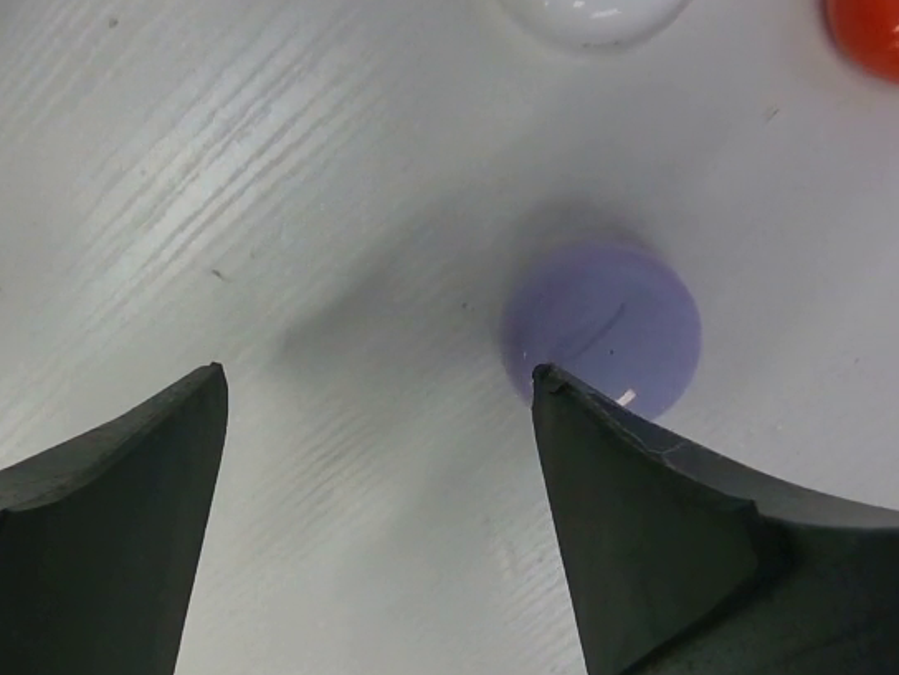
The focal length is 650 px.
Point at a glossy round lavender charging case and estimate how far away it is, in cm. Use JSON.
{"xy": [602, 311], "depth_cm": 16.2}
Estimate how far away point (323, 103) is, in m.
0.163
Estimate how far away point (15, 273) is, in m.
0.174
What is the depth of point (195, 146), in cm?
16.6
